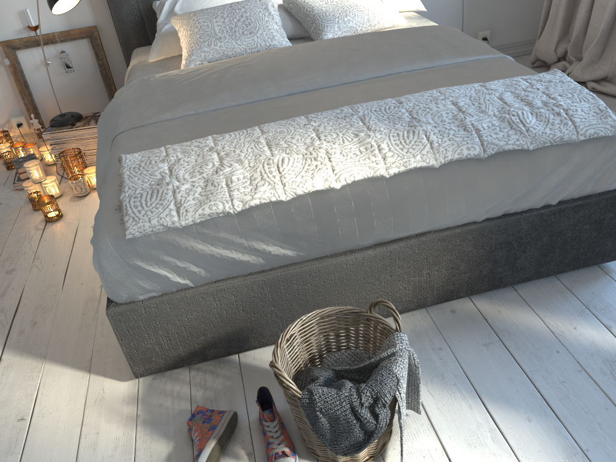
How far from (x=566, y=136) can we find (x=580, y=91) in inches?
8.6

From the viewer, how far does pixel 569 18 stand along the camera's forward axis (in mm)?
3126

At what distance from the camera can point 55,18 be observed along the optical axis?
2.97 m

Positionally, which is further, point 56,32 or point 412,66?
point 56,32

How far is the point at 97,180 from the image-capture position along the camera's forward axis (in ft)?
6.68

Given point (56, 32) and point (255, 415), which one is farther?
point (56, 32)

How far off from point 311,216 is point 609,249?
1046 mm

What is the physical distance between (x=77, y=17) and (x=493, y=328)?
108 inches

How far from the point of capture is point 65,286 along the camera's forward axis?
209 centimetres

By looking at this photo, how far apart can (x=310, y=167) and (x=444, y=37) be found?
123 centimetres

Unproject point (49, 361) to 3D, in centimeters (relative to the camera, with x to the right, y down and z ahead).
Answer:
(-86, 40, 176)

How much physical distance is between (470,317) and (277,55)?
128cm

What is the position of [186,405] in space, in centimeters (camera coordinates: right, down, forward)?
(-35, 48, 155)

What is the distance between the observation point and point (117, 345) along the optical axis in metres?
1.79

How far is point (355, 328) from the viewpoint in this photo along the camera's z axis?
1409mm

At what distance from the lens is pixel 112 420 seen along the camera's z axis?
60.4 inches

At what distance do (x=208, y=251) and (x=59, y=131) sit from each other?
1.90m

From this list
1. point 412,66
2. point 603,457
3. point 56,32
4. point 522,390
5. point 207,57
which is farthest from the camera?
point 56,32

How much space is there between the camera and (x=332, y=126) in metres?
1.56

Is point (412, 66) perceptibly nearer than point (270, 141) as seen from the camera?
No

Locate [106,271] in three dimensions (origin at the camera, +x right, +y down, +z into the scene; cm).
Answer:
(-53, 8, 140)

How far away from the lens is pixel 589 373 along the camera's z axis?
149cm

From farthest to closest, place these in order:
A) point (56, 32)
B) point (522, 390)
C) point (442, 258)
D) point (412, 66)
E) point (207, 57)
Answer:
point (56, 32) → point (207, 57) → point (412, 66) → point (442, 258) → point (522, 390)
